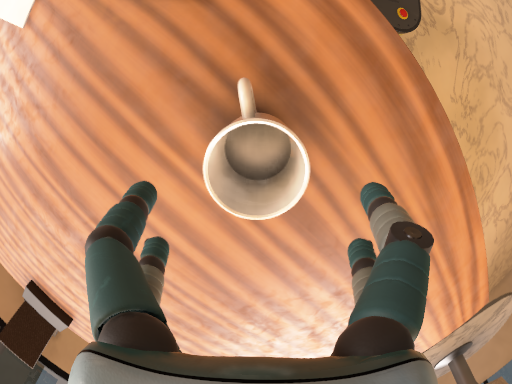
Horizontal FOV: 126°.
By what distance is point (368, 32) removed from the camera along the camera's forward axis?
0.210m

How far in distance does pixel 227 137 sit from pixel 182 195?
0.102 metres

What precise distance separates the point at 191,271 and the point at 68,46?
407 mm

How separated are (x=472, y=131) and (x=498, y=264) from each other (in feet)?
5.693

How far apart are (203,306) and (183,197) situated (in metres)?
0.229

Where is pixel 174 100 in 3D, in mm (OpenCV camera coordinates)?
(-97, -109, 252)

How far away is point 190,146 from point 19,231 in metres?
0.532

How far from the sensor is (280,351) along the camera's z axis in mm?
467

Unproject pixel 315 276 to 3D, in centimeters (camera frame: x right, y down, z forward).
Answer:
(9.8, 13.9, 35.7)

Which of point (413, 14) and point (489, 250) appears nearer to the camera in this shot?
point (413, 14)

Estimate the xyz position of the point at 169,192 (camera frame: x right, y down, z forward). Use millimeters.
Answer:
(-117, 1, 301)

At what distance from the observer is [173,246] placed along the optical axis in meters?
0.339

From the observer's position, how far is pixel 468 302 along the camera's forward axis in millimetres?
429

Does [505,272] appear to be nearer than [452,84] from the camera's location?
No

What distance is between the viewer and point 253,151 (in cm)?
27.1

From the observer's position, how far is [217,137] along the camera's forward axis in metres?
0.180

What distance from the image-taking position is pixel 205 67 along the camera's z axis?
23.6cm

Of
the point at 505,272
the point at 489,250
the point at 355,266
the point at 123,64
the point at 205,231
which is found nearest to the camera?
the point at 355,266

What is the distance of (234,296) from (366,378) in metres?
0.391

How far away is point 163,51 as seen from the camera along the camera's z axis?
8.92 inches

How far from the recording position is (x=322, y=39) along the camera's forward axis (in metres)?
0.219

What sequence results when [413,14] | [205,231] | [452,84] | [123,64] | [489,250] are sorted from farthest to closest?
[489,250], [452,84], [413,14], [205,231], [123,64]

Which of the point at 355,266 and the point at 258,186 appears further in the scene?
the point at 258,186
